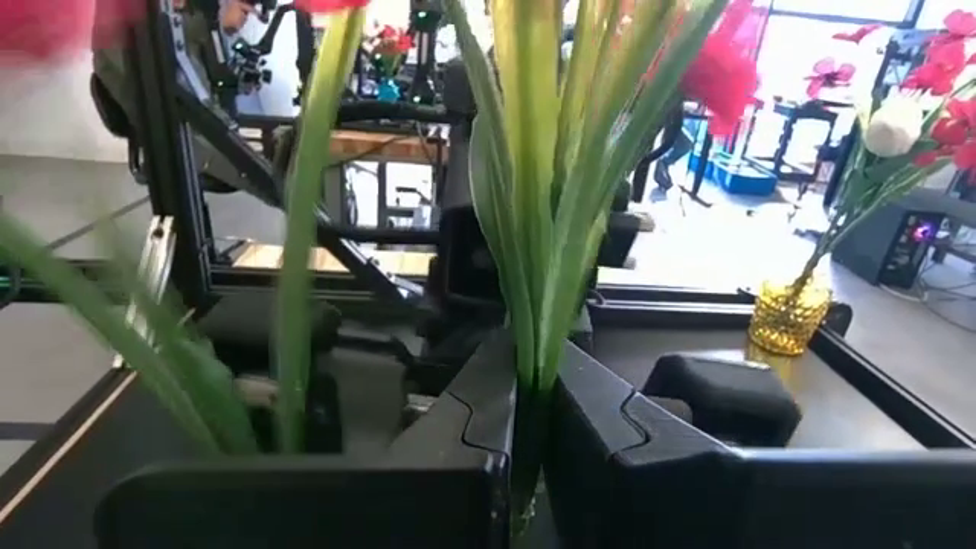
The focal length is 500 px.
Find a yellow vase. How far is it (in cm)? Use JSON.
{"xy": [790, 307], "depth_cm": 54.2}
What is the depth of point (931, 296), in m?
2.808
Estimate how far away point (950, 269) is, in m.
3.045
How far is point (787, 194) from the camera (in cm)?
429.9
